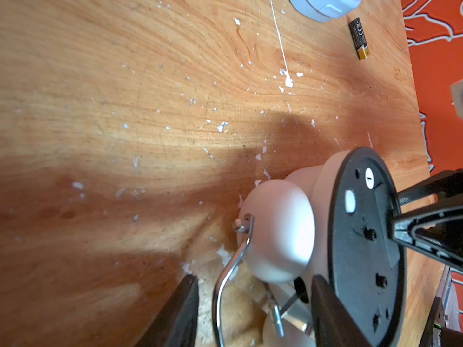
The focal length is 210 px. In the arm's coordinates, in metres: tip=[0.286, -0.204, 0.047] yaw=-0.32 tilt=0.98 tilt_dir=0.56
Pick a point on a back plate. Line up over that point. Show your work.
Back plate: at (364, 261)
Going straight down, the gripper lands at: (222, 273)
Gap right in the image ≈ 0.052 m
Gap up in the image ≈ 0.007 m
Image right, in the arm's axes = (cos(yaw), sin(yaw)) = (cos(-0.32), sin(-0.32)) = (0.949, -0.315)
Image up, in the arm's axes = (-sin(yaw), cos(yaw)) = (0.315, 0.949)
Move = gap right * image right + gap up * image up = 0.052 * (0.949, -0.315) + 0.007 * (0.315, 0.949) = (0.052, -0.010) m
New position = tip + move = (0.286, -0.204) + (0.052, -0.010) = (0.338, -0.214) m
Distance to move = sqrt(0.052^2 + (-0.010)^2) = 0.053 m
Lined up already (within 0.02 m)? 0.053 >= 0.02, so no
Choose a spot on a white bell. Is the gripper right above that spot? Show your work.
White bell: at (278, 232)
Going straight down, the gripper lands at: (222, 273)
Gap right in the image ≈ 0.004 m
Gap up in the image ≈ 0.021 m
Image right, in the arm's axes = (cos(yaw), sin(yaw)) = (cos(-0.32), sin(-0.32)) = (0.949, -0.315)
Image up, in the arm's axes = (-sin(yaw), cos(yaw)) = (0.315, 0.949)
Move = gap right * image right + gap up * image up = 0.004 * (0.949, -0.315) + 0.021 * (0.315, 0.949) = (0.010, 0.019) m
New position = tip + move = (0.286, -0.204) + (0.010, 0.019) = (0.296, -0.185) m
Distance to move = sqrt(0.010^2 + 0.019^2) = 0.021 m
Lined up (within 0.02 m)? 0.021 >= 0.02, so no
